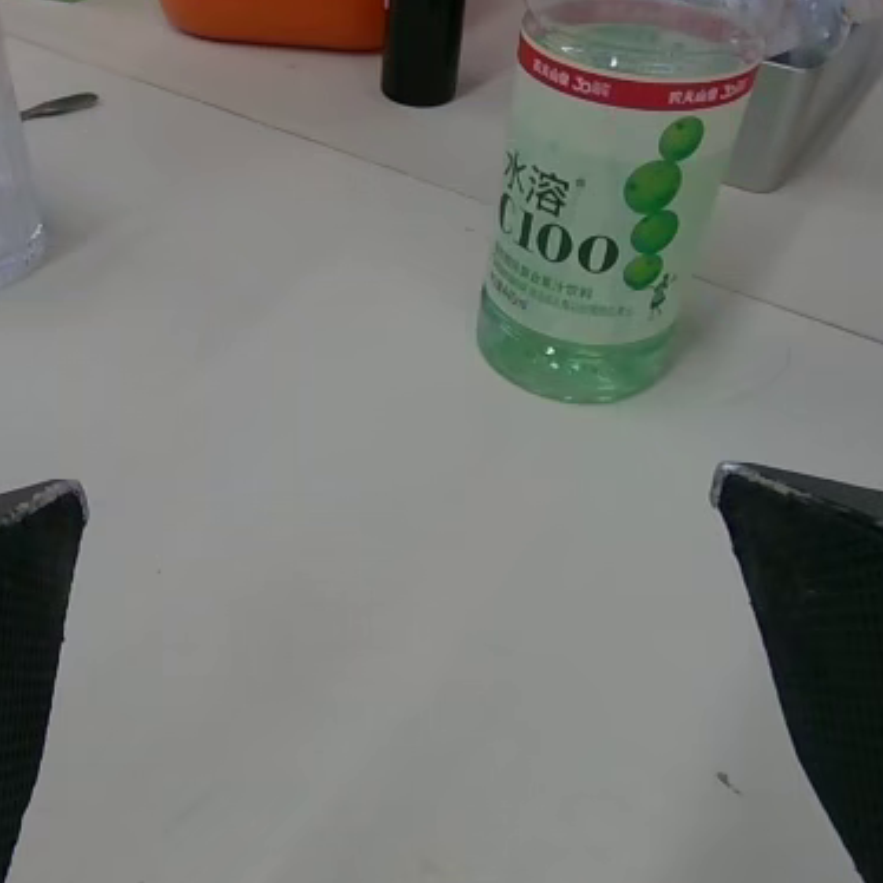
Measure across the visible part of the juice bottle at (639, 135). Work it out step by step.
True size ~ 5.9 cm
Opposite edges: (512, 118), (732, 148)
Size in pixels = sqrt((732 - 512)**2 + (148 - 118)**2) = 222 px
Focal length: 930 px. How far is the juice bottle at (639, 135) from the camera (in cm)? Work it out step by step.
Distance = focal length * true size / size in pixels = 930 * 5.9 / 222 = 24.7 cm
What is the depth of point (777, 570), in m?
0.092
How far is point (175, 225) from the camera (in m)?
0.373
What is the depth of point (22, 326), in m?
0.322
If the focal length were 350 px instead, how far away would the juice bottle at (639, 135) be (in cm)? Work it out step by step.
Distance = focal length * true size / size in pixels = 350 * 5.9 / 222 = 9.3 cm
